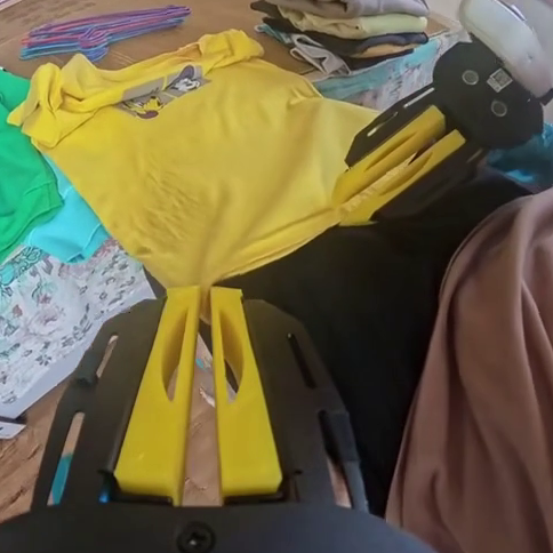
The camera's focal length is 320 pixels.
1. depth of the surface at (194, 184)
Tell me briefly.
Somewhere near 0.410m.
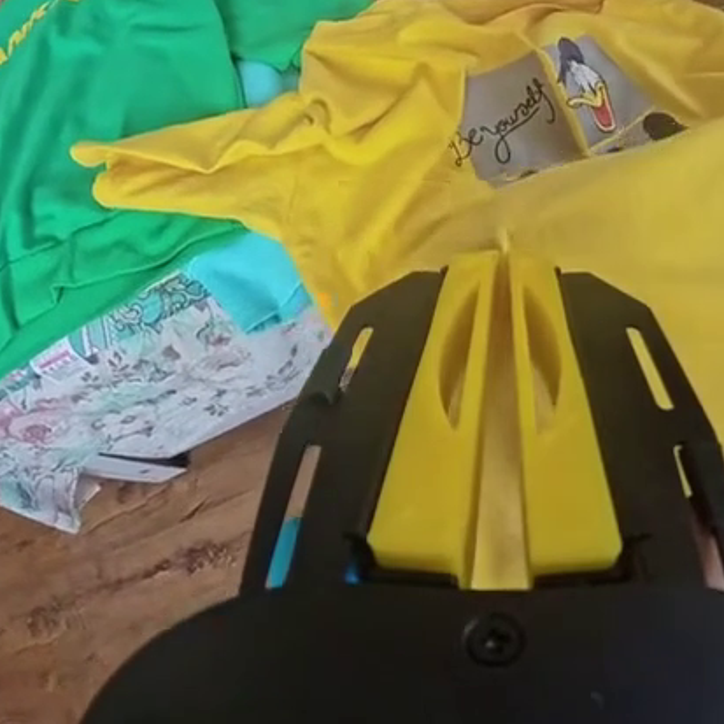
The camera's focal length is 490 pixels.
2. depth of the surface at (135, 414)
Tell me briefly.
Somewhere near 0.606m.
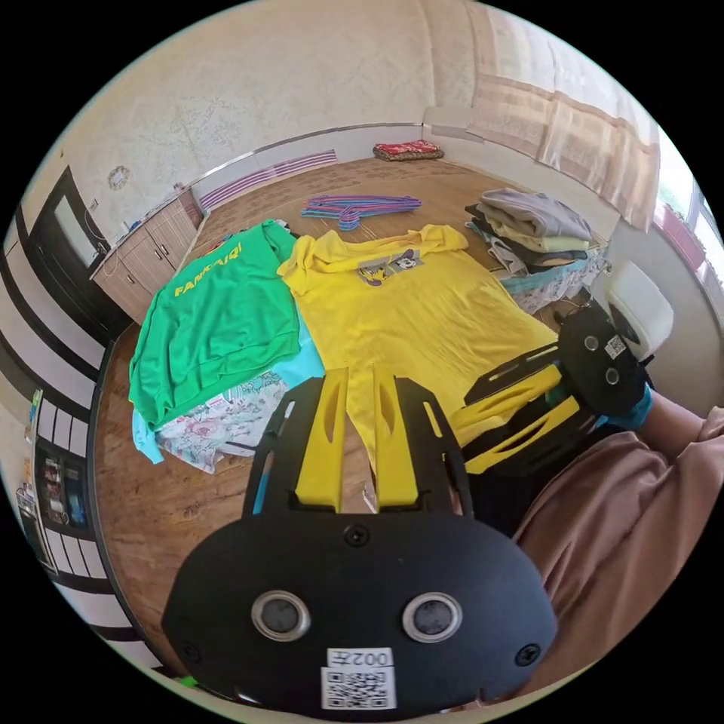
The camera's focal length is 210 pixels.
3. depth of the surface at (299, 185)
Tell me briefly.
Somewhere near 1.241m.
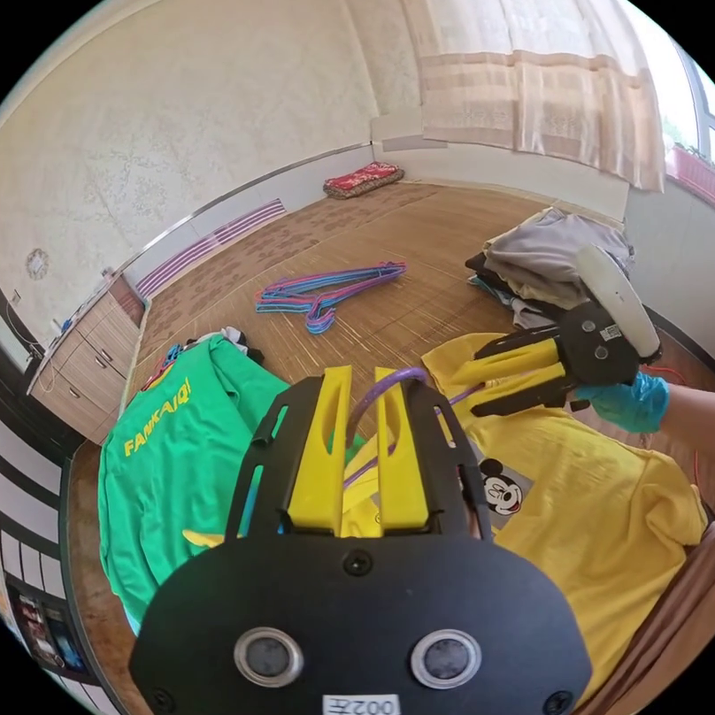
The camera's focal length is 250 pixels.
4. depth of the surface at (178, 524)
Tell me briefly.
Somewhere near 0.349m.
